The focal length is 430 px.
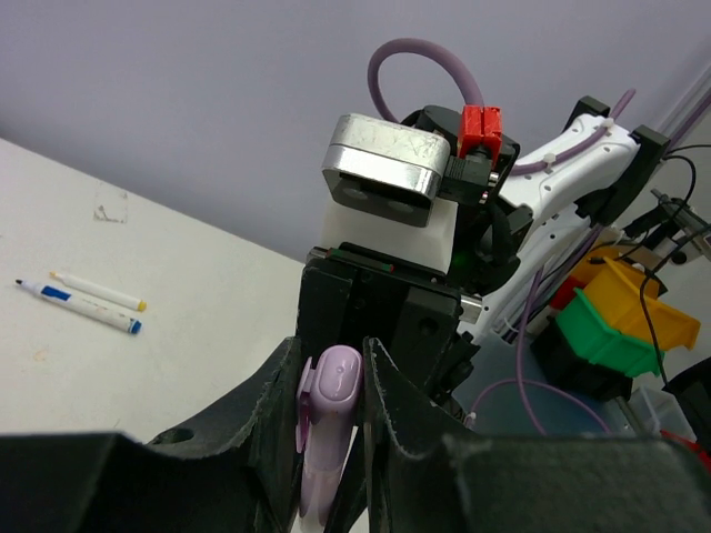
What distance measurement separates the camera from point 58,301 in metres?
0.478

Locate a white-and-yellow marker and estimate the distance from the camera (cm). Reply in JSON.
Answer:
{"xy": [98, 291], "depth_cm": 51.0}

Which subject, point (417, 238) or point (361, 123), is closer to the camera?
point (361, 123)

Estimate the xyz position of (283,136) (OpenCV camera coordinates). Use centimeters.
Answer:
(-12.9, -22.0, 71.2)

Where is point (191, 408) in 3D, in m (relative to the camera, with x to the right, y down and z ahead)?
(-0.181, 0.146, 0.456)

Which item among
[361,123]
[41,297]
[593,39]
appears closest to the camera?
[361,123]

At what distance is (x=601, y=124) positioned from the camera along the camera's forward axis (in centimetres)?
40.9

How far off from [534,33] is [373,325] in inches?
24.15

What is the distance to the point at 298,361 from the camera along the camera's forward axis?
0.410ft

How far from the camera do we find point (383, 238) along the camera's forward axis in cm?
19.0

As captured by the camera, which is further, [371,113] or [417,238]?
[371,113]

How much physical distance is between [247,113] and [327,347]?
0.611 meters

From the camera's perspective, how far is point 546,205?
1.163ft

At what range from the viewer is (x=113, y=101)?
2.269 feet

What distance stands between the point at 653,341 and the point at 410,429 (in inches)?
33.71

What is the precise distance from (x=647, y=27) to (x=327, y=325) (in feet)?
2.300

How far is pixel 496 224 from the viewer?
0.971 ft

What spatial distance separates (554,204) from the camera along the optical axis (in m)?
0.368
